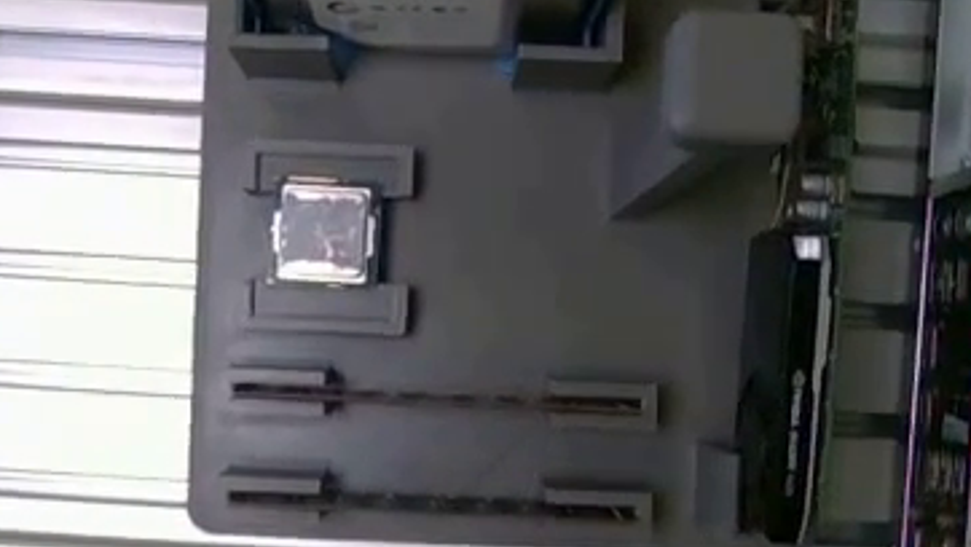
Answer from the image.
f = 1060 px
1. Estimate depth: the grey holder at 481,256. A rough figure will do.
Around 0.37 metres
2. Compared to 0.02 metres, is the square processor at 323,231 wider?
Yes
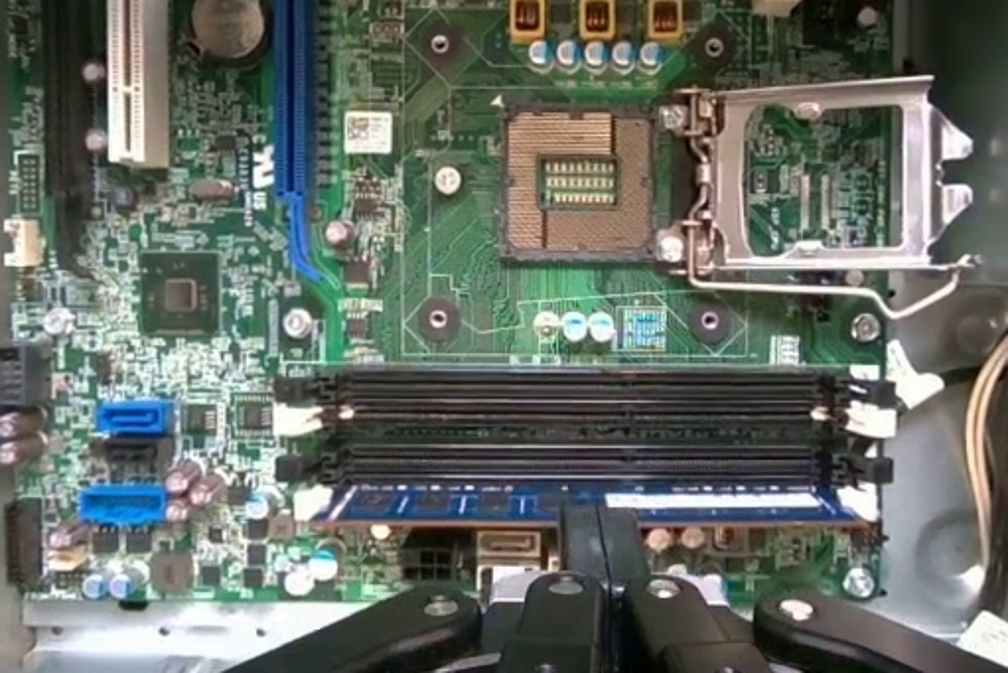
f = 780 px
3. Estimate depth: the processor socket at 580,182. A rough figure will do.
Around 0.21 metres
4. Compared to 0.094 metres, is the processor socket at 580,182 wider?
No
